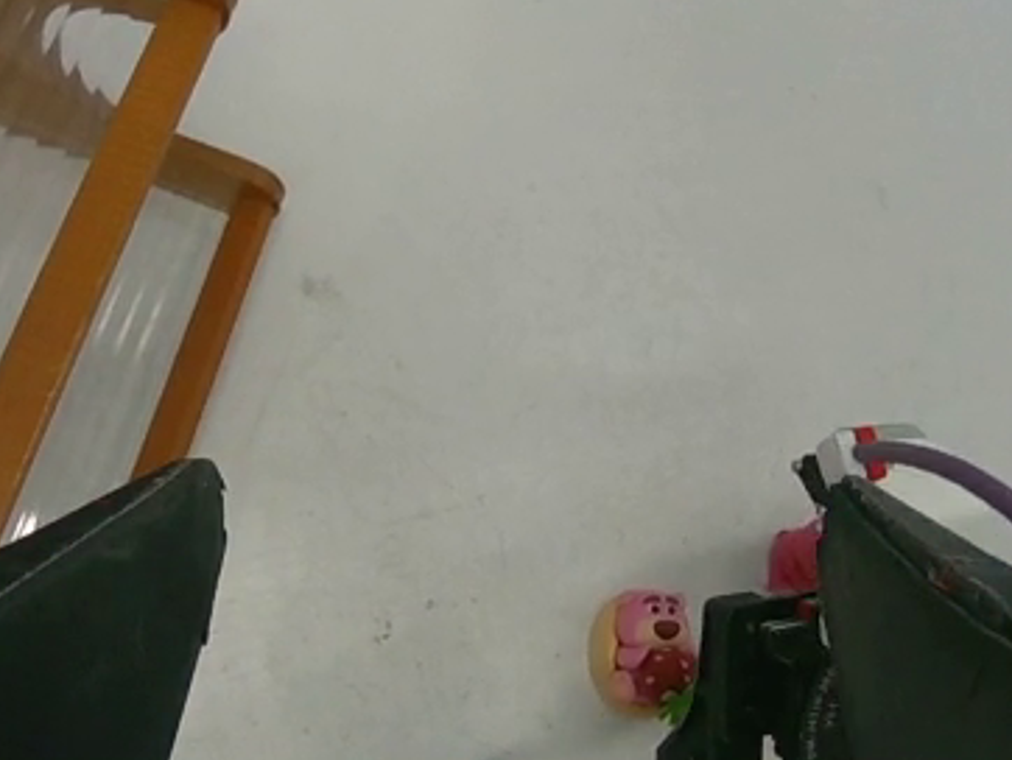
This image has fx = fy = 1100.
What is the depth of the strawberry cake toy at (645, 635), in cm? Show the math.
True span: about 5.9 cm
Edge pixels: (635, 713), (652, 592)
Span in pixels = sqrt((652 - 635)^2 + (713 - 592)^2) = 122 px
Distance = focal length * true span / span in pixels = 1100 * 5.9 / 122 = 53.2 cm
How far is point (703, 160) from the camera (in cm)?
68.9
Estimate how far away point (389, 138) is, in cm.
61.3
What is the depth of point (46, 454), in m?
0.492
